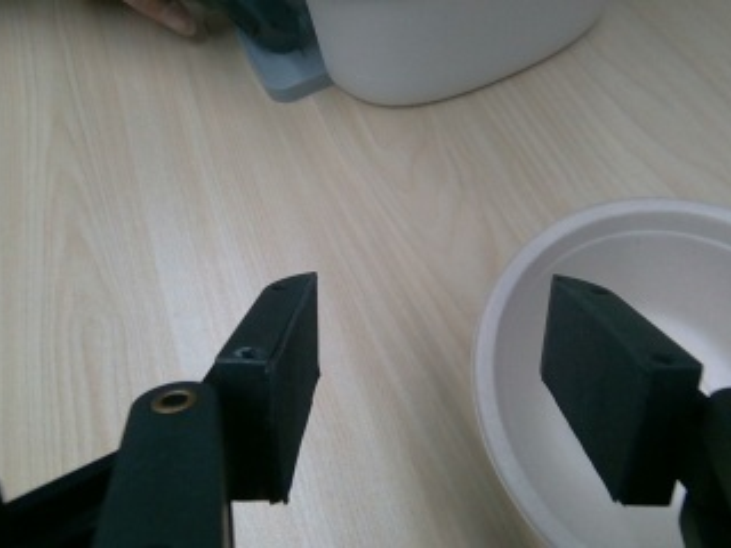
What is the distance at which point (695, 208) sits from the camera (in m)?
0.17

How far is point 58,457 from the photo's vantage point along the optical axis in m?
0.20

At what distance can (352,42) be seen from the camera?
0.23 metres

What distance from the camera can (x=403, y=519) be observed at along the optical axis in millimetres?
179

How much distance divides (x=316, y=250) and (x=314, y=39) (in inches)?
5.03

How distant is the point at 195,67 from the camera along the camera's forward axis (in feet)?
0.97

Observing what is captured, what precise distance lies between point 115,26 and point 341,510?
1.047 ft

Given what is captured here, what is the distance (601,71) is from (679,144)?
59 mm

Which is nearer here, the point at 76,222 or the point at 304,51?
the point at 76,222

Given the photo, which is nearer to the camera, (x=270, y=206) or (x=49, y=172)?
(x=270, y=206)

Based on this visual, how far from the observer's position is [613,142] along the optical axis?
9.56 inches

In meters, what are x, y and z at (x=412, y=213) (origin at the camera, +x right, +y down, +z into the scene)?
(0.022, -0.029, 0.236)

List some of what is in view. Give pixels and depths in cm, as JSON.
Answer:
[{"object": "round white bowl", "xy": [702, 343], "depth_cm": 19.1}]

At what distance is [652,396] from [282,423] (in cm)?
5.3

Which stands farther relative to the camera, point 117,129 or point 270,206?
point 117,129

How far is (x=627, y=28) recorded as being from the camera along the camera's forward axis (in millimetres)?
276

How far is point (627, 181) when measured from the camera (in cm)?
23.2

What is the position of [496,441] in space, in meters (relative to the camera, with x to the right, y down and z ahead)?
(0.039, 0.050, 0.146)
